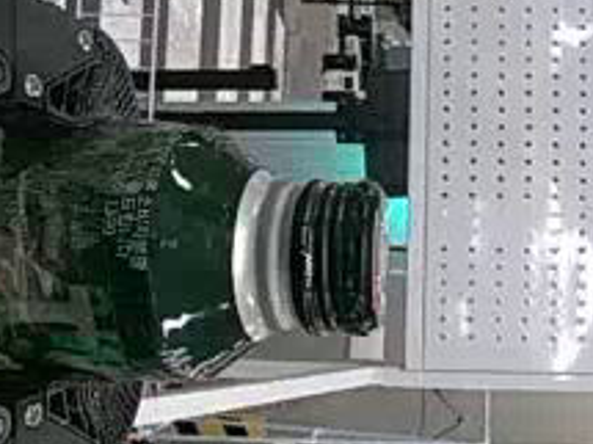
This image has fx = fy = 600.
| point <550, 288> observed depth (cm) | 50.2 |
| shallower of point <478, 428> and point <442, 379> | point <442, 379> |
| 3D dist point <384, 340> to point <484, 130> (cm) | 165.3 |
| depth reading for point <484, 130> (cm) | 53.1 |
